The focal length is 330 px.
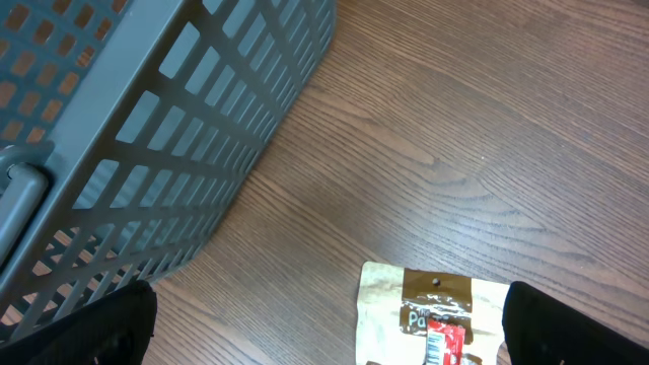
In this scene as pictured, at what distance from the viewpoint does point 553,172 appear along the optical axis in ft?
1.134

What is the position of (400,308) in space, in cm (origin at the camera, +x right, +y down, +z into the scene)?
(7.5, 12.6, 33.1)

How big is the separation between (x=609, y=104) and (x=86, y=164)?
1.496 feet

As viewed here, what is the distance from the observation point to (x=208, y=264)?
1.262ft

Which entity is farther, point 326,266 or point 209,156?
point 326,266

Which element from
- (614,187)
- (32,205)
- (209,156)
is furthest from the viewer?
(614,187)

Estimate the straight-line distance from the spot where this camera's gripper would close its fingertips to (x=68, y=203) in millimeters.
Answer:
109

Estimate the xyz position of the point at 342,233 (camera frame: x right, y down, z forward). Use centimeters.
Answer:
(1.8, 5.5, 36.7)

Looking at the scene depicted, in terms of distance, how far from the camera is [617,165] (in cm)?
33.8

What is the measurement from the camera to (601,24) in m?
0.354

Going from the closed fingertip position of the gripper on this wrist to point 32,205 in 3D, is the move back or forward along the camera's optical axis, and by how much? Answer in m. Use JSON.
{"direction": "forward", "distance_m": 0.022}

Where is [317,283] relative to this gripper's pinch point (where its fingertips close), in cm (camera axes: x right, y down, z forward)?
(-0.8, 7.7, 27.0)

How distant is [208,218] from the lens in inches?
12.34

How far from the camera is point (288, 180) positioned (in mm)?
380

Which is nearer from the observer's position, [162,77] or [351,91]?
[162,77]

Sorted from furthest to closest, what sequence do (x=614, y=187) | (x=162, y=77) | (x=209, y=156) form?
(x=614, y=187) → (x=209, y=156) → (x=162, y=77)

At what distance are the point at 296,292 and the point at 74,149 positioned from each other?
28.8 cm

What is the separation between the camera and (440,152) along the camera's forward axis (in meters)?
0.362

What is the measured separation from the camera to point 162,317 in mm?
387

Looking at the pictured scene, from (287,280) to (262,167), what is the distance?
0.132 metres

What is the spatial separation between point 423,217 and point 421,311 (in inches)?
3.81

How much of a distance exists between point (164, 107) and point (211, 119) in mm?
50

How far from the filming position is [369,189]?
36.8cm

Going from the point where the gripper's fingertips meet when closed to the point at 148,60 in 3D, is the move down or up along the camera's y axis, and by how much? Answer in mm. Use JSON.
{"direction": "up", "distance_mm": 81}

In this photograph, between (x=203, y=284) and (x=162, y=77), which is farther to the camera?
(x=203, y=284)

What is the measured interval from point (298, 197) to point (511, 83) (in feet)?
0.878

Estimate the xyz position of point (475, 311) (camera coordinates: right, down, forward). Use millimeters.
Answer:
(147, 126, 322)
